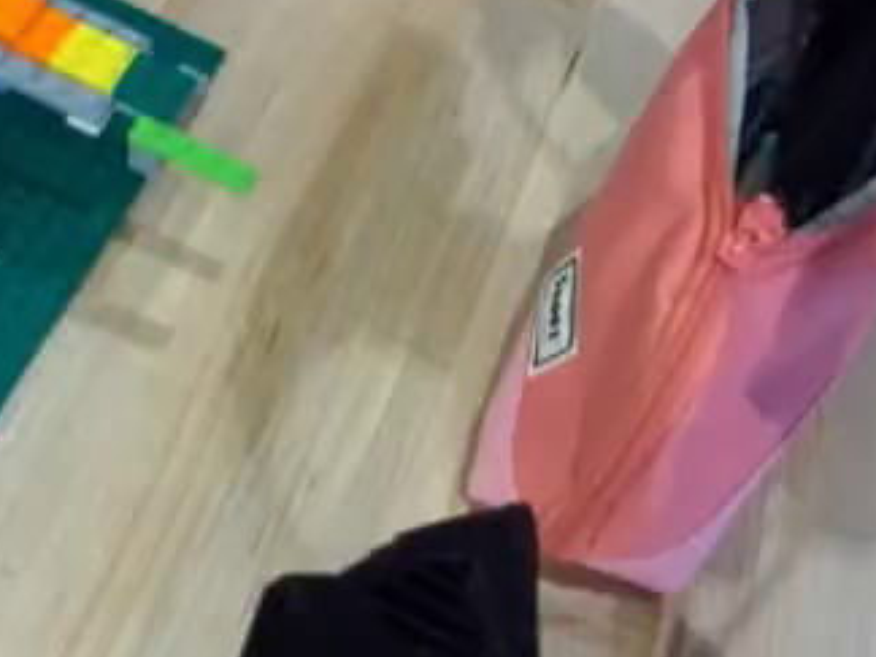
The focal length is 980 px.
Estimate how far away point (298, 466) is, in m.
0.290
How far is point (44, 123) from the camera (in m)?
0.297
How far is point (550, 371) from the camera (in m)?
0.288
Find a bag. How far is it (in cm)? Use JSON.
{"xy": [709, 306], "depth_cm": 24.9}
